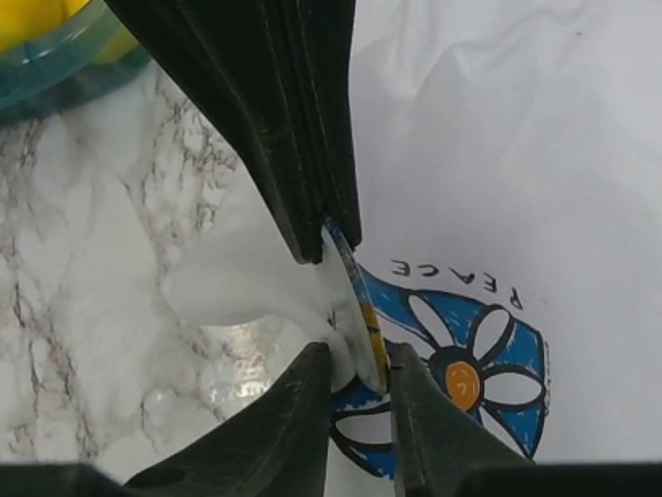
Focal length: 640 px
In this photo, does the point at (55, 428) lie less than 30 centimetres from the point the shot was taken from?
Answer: No
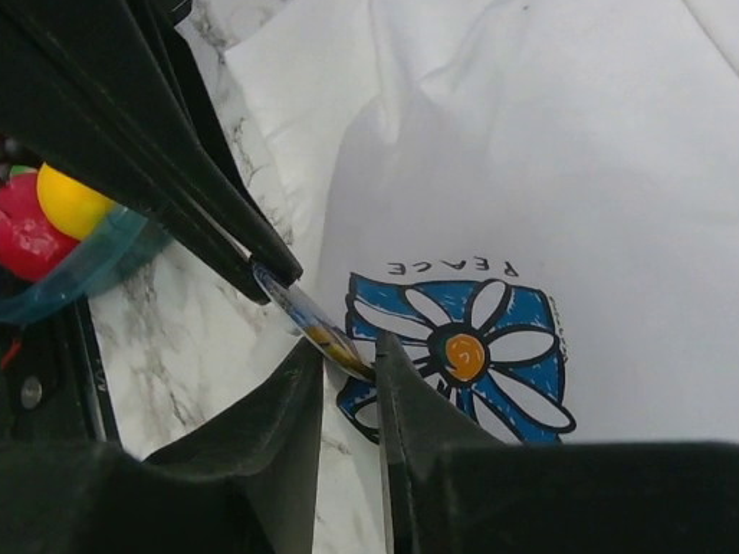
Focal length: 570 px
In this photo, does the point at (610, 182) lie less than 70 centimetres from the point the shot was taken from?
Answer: Yes
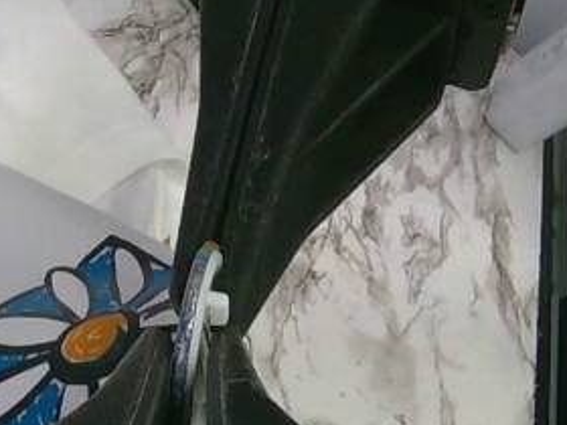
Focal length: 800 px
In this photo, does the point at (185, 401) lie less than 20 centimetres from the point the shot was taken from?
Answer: Yes
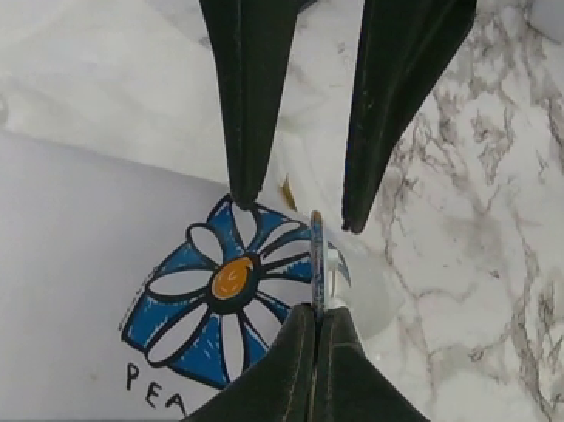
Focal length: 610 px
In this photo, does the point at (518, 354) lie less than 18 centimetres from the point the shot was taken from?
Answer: No
